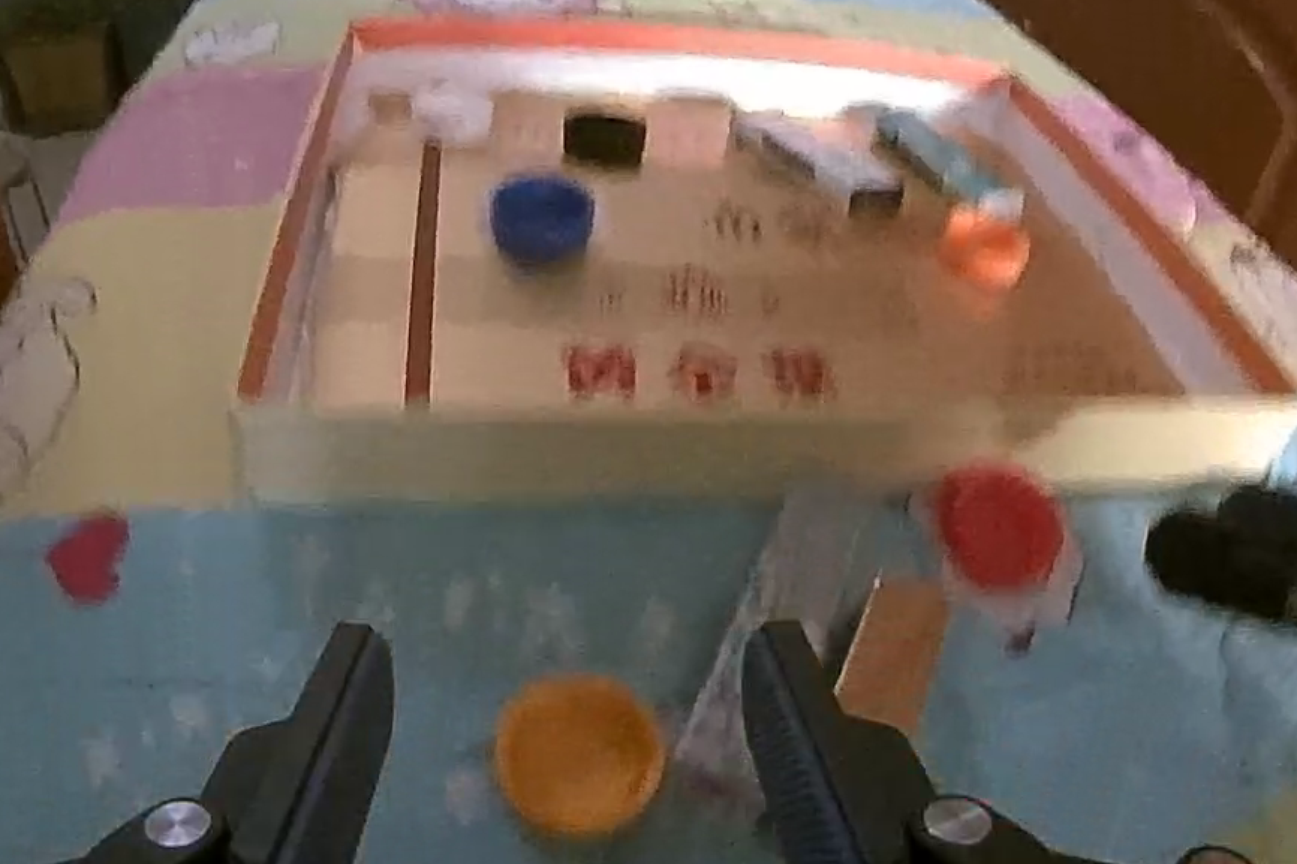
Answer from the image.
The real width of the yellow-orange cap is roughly 3 centimeters.
